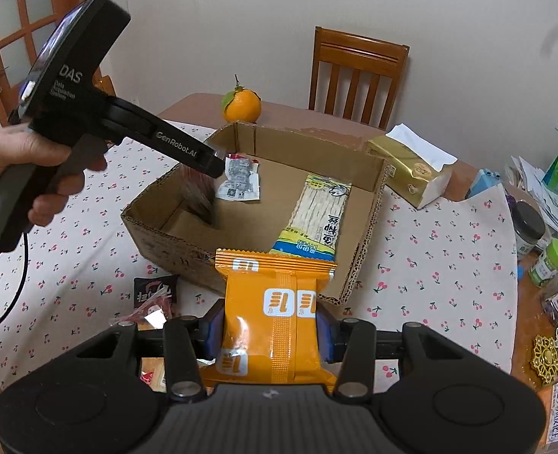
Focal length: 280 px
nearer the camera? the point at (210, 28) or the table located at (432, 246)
The table located at (432, 246) is closer.
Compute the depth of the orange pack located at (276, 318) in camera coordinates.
I'd estimate 12.5 cm.
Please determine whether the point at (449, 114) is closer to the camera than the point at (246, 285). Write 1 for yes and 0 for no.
0
